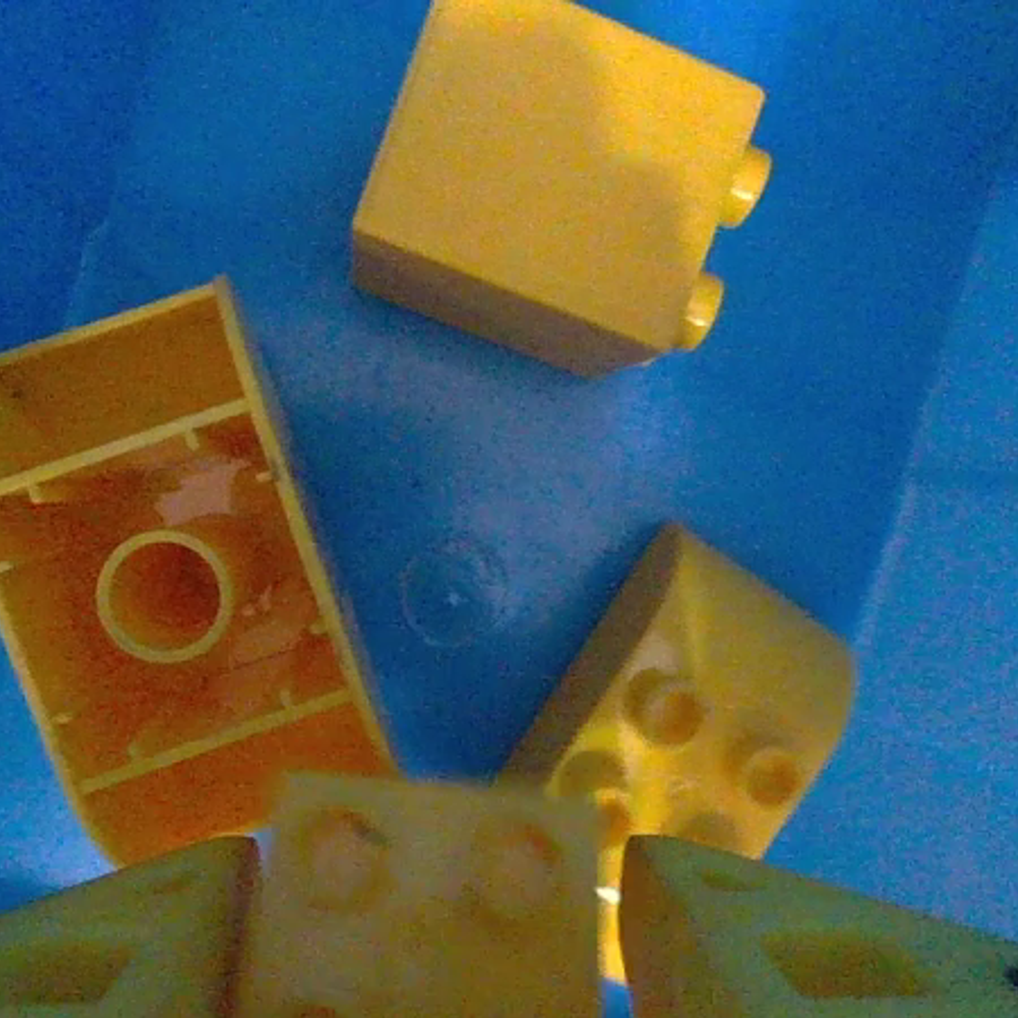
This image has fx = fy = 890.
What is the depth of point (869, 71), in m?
0.130
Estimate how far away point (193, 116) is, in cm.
12.2
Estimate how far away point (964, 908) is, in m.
0.109
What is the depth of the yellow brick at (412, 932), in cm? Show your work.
Physical span: about 2.9 cm
Endpoints: (249, 932), (596, 932)
Span in the image = 596 - 249 = 347 px
Depth = focal length * physical span / span in the image = 890 * 2.9 / 347 = 7.4 cm
